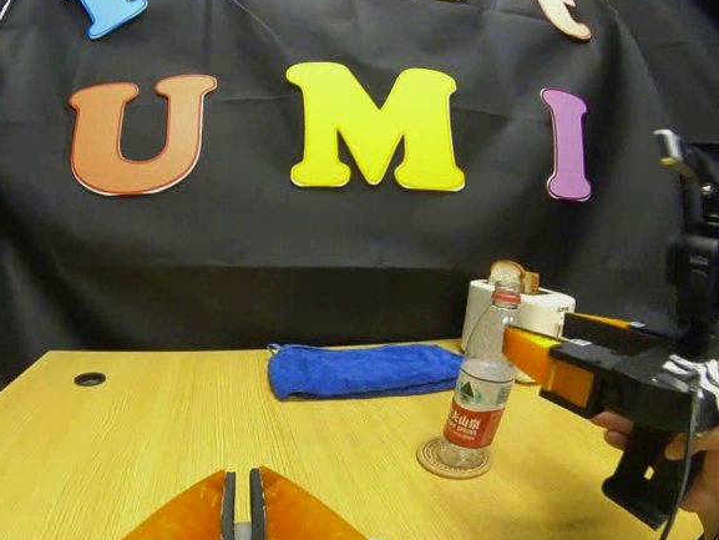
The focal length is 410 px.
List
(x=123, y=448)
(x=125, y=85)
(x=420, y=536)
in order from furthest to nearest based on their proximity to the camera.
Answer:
(x=125, y=85), (x=123, y=448), (x=420, y=536)

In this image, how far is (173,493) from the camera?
27.8 centimetres

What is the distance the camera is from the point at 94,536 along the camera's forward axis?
0.191m

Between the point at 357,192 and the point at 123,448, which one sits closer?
the point at 123,448

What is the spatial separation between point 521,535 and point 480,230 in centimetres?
62.6

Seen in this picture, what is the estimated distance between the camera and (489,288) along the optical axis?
0.699 m

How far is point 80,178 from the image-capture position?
1.964 feet

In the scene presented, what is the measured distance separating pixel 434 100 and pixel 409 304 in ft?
1.543

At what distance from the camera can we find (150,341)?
2.138 feet

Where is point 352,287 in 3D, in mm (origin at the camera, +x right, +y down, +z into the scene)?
(-13, 36, 730)

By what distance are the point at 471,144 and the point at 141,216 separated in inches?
26.14

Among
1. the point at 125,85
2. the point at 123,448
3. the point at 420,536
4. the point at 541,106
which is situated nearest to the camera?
the point at 420,536

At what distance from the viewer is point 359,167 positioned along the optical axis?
0.722 meters

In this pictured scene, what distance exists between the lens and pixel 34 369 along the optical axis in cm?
47.4

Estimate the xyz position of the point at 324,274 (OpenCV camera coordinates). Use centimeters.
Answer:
(-6.2, 1.0, 71.1)

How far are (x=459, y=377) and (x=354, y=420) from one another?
0.555 ft

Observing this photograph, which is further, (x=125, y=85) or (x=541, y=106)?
(x=541, y=106)

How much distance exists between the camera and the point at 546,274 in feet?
2.744

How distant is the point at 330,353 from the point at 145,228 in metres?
0.411

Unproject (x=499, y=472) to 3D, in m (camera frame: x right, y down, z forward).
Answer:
(0.169, 0.234, 0.365)

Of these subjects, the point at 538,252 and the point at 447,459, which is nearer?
the point at 447,459

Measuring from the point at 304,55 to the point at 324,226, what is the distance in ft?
1.320

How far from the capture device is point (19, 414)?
334 mm
